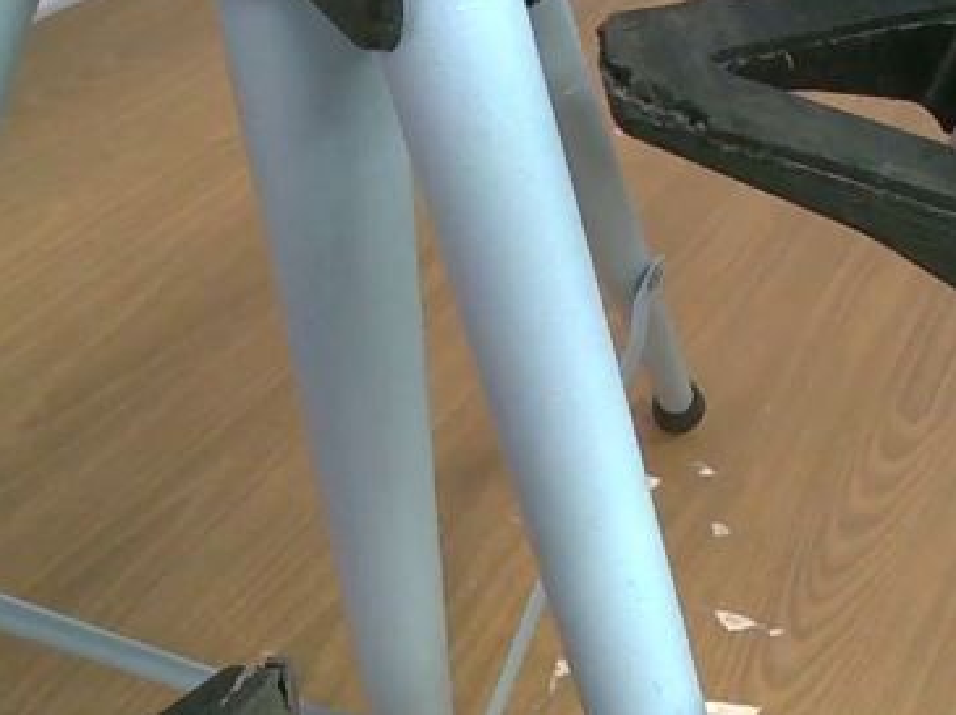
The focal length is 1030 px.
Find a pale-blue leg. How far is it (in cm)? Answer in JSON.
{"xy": [470, 85], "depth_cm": 8.2}
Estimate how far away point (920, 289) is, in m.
0.47
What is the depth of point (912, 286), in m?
0.47
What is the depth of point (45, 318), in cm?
40.7
